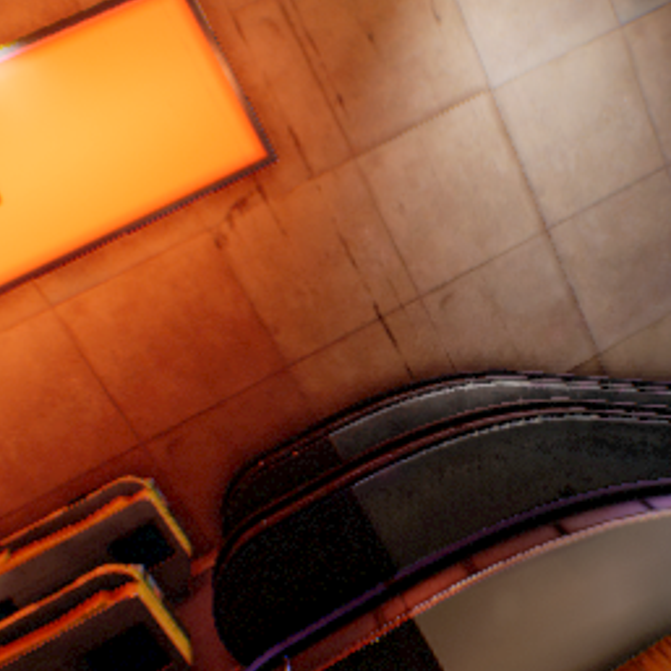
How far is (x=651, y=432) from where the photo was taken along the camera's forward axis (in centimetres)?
642

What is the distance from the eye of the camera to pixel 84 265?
7965 mm

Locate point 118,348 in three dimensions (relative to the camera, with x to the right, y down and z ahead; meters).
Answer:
(-1.90, 0.15, 8.15)

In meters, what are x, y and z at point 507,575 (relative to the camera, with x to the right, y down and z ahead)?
(0.92, 1.28, 4.26)

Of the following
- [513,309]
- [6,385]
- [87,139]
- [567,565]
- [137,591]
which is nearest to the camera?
[567,565]

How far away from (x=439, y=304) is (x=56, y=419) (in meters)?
3.76

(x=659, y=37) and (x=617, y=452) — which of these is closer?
(x=617, y=452)

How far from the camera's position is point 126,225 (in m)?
7.76

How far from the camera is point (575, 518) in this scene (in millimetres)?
4538

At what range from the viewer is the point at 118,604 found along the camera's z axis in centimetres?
605

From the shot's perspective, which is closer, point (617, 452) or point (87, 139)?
point (617, 452)

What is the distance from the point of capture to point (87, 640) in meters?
6.07

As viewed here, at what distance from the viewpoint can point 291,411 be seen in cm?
850

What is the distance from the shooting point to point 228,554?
6449mm

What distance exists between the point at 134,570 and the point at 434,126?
4.80 metres

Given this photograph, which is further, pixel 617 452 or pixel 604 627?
pixel 617 452

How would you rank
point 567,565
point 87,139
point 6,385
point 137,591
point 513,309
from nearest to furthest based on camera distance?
point 567,565, point 137,591, point 87,139, point 6,385, point 513,309

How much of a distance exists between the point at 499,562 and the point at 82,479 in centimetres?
515

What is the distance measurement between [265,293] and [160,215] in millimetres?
1159

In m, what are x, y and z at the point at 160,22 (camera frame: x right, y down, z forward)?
(-1.36, -2.56, 7.48)

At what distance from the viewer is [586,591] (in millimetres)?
4355

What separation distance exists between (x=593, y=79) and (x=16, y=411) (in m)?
6.33

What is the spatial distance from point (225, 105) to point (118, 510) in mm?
3671
